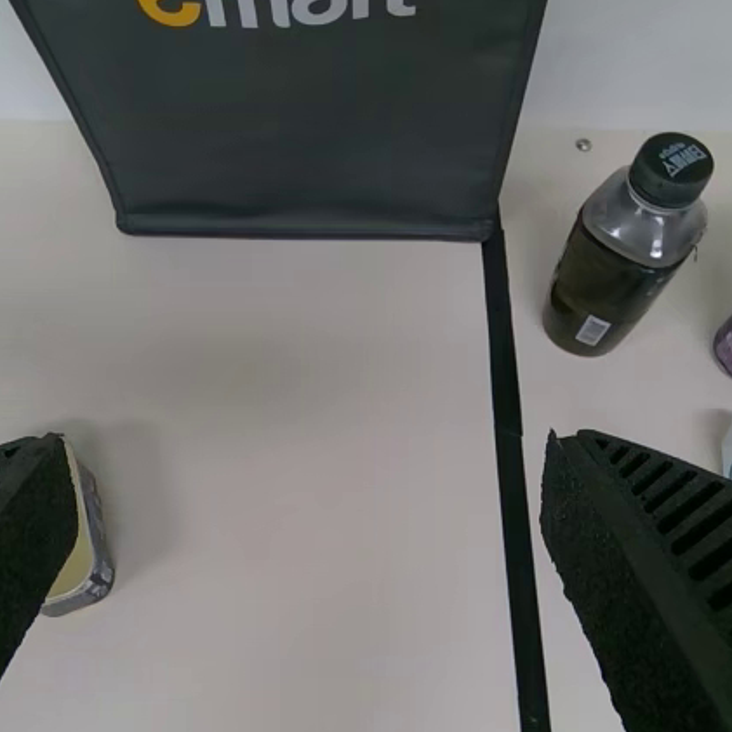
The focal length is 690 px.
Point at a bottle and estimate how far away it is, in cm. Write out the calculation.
Position in the image: (625, 252)
Edges: (582, 208), (671, 276)
Size in the image = √((671 − 582)² + (276 − 208)²) = 112 px
Real size ≈ 6.8 cm
Distance = focal length × real size ÷ size in the image = 690 × 6.8 ÷ 112 = 41.9 cm
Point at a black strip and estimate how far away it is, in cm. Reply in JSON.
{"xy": [519, 496], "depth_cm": 46.0}
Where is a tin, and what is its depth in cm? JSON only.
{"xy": [87, 557], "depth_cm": 40.3}
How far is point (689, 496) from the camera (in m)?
0.09
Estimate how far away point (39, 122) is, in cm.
59.9
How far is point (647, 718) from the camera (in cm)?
7.6
